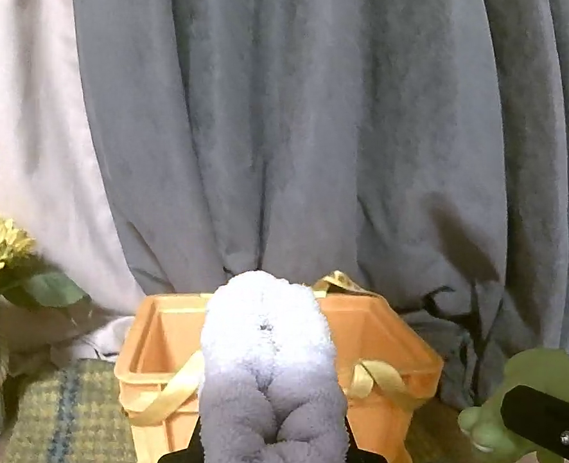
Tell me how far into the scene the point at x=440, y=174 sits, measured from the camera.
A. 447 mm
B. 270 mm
A.
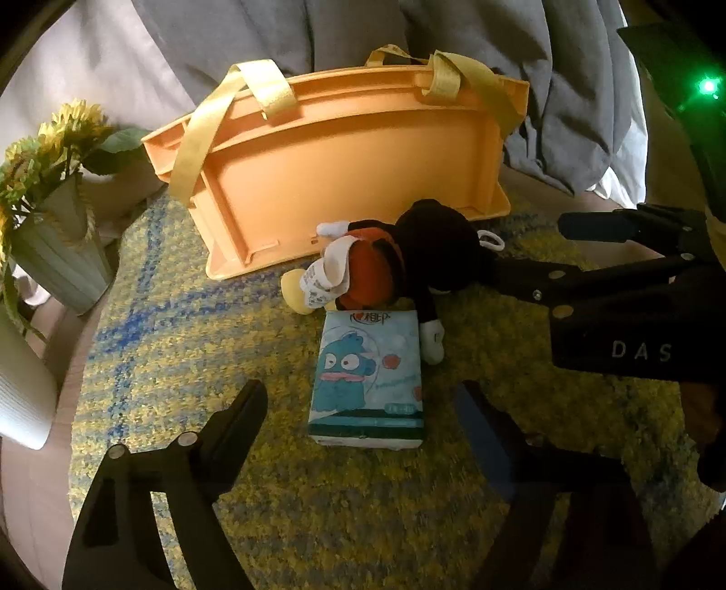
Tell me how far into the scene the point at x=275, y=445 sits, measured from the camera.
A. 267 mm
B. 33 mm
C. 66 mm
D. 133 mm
D.
